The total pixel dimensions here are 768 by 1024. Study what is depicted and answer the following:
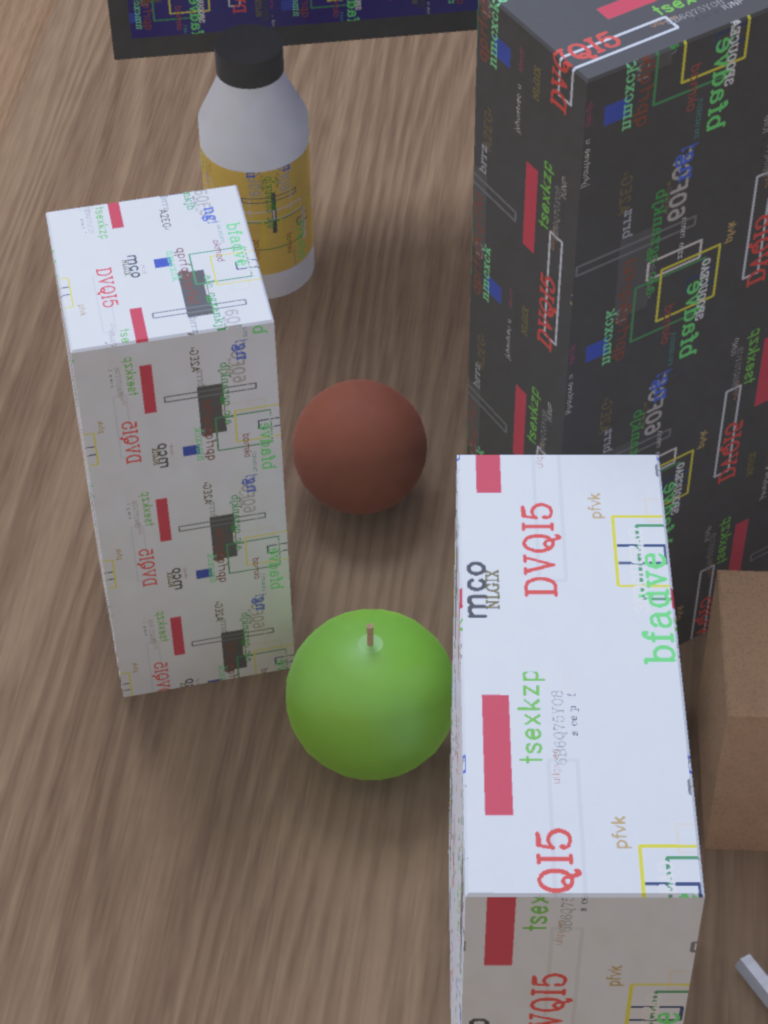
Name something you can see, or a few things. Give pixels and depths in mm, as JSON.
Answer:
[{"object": "box", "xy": [178, 434], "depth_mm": 787}]

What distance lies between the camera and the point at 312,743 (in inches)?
32.74

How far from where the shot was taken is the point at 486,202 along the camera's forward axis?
2.437 feet

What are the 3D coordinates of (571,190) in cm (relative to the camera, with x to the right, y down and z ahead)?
(5.8, -9.9, 69.0)

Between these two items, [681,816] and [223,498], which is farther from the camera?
[223,498]

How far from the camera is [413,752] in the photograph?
82.9cm

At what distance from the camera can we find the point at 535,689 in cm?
61.7

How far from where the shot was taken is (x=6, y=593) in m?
0.924

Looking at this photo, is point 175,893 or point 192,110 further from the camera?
point 192,110

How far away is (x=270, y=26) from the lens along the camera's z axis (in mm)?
1029

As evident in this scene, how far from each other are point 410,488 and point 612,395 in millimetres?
185

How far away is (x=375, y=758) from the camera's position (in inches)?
32.46

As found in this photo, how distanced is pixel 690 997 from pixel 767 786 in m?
0.080

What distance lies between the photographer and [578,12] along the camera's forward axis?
0.679 m

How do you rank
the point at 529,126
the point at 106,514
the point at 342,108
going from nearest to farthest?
the point at 529,126
the point at 106,514
the point at 342,108

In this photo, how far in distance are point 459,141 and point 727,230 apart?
405 mm

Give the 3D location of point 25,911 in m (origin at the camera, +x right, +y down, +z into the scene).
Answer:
(-0.131, 0.146, 0.819)

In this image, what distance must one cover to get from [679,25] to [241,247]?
0.609ft
